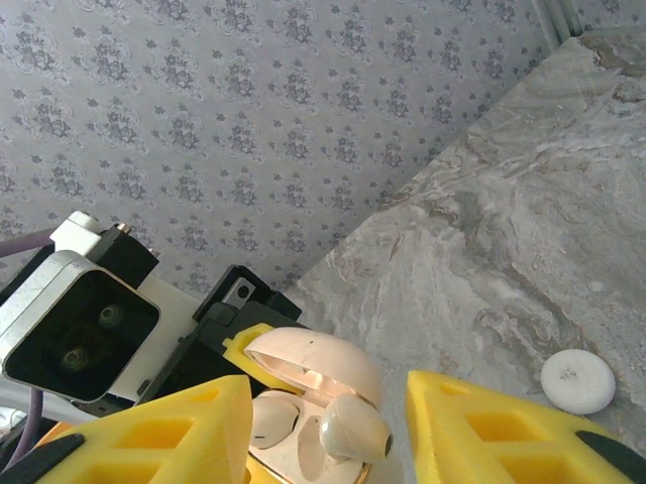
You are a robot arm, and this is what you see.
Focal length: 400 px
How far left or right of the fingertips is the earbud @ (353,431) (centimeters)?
right: 0.7 cm
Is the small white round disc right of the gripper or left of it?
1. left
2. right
2
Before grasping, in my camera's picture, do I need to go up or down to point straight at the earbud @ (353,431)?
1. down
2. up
1
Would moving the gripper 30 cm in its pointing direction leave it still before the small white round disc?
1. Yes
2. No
2
